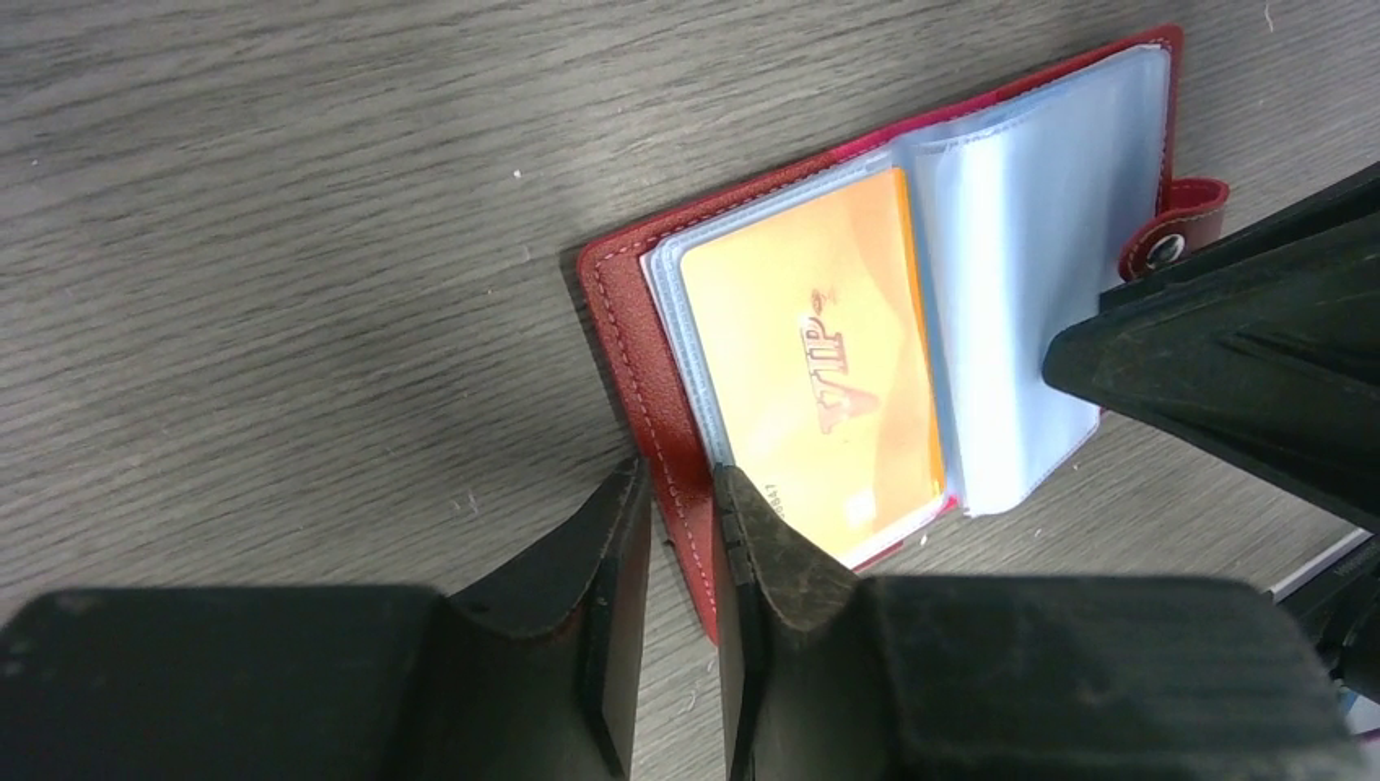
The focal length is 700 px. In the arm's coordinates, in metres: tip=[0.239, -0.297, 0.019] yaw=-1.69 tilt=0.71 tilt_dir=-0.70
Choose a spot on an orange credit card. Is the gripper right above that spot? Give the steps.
Orange credit card: pixel (803, 285)
Spot straight below the gripper: (673, 477)
Error right in the picture ≈ 0.027 m
Error up in the picture ≈ 0.041 m
Picture right, in the arm's axes = (cos(yaw), sin(yaw)) = (cos(-1.69), sin(-1.69)) = (-0.119, -0.993)
Picture up, in the arm's axes = (-sin(yaw), cos(yaw)) = (0.993, -0.119)
Move = error right * picture right + error up * picture up = 0.027 * (-0.119, -0.993) + 0.041 * (0.993, -0.119) = (0.037, -0.032) m
Target = tip + move = (0.239, -0.297) + (0.037, -0.032) = (0.276, -0.329) m
Distance to move = sqrt(0.037^2 + (-0.032)^2) = 0.049 m
Lined up (within 0.02 m)? 0.049 >= 0.02, so no
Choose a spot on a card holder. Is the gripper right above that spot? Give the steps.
Card holder: pixel (1175, 212)
Spot straight below the gripper: (673, 477)
Error right in the picture ≈ 0.132 m
Error up in the picture ≈ 0.054 m
Picture right, in the arm's axes = (cos(yaw), sin(yaw)) = (cos(-1.69), sin(-1.69)) = (-0.119, -0.993)
Picture up, in the arm's axes = (-sin(yaw), cos(yaw)) = (0.993, -0.119)
Move = error right * picture right + error up * picture up = 0.132 * (-0.119, -0.993) + 0.054 * (0.993, -0.119) = (0.038, -0.138) m
Target = tip + move = (0.239, -0.297) + (0.038, -0.138) = (0.277, -0.435) m
Distance to move = sqrt(0.038^2 + (-0.138)^2) = 0.143 m
Lined up (within 0.02 m)? 0.143 >= 0.02, so no
